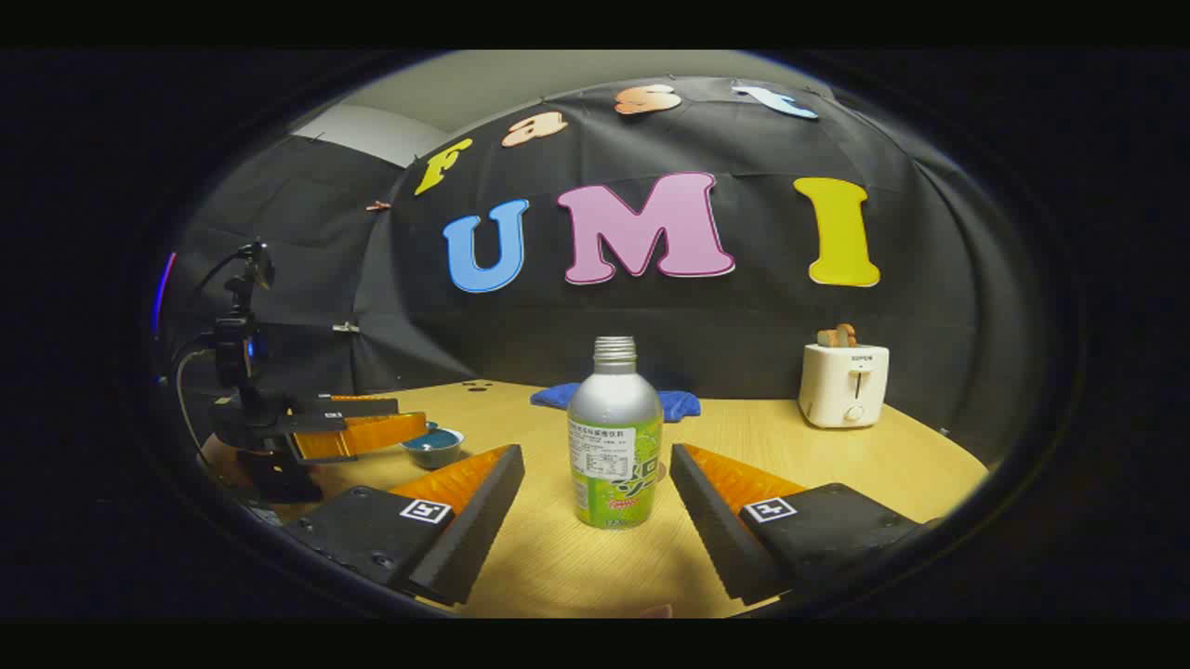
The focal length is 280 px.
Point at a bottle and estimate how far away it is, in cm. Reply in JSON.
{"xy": [614, 412], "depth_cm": 16.5}
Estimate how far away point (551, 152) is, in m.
0.487
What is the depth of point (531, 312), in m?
0.635
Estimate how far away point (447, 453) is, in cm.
25.4
